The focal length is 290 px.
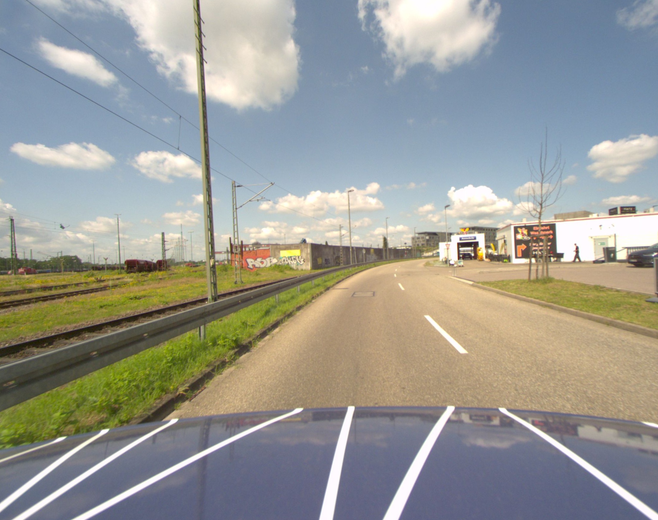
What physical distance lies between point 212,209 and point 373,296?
717 centimetres

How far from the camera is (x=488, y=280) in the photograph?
56.1ft

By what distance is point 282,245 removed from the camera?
145ft

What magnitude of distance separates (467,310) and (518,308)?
1.65 metres

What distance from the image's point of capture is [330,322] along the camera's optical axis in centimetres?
770

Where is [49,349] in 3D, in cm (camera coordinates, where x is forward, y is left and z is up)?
(760, 661, -214)

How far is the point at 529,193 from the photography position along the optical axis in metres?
9.79

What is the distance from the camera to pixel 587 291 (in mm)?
10059

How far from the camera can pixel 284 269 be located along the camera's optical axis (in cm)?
3809

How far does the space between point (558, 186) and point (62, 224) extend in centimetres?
4081

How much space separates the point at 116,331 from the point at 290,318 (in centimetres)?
545

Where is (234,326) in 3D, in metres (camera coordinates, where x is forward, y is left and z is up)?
(7.09, 2.16, -1.55)

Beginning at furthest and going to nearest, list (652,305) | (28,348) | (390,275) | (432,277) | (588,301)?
(390,275)
(432,277)
(588,301)
(28,348)
(652,305)

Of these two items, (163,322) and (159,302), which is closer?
(163,322)

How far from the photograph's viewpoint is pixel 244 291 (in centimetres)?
1775

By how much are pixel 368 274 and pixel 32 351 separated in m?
23.7

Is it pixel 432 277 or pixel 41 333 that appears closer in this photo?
pixel 41 333

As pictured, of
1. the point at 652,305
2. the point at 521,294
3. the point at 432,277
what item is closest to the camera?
the point at 652,305

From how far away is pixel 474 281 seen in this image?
1708 centimetres

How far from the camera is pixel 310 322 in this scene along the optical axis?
7726 mm

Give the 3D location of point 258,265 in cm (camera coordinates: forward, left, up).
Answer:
(4534, 1043, -88)

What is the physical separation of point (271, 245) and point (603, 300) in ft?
132
